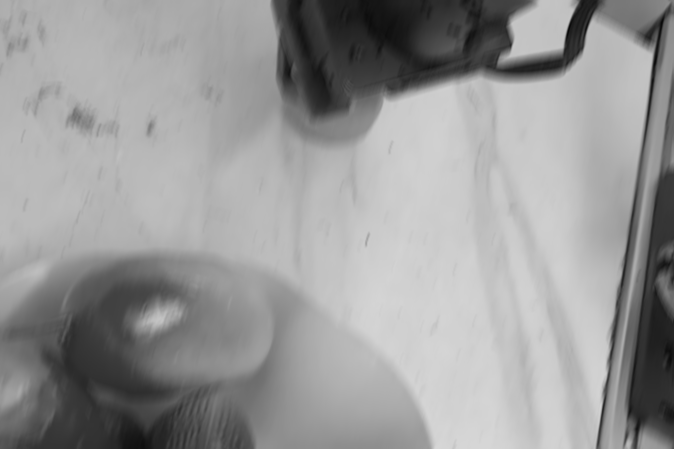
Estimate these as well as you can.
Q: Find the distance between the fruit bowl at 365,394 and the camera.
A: That's 26.2 centimetres.
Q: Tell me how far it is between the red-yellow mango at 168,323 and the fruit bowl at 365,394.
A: ~9.0 centimetres
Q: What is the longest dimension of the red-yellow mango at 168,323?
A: 7.3 centimetres, roughly.
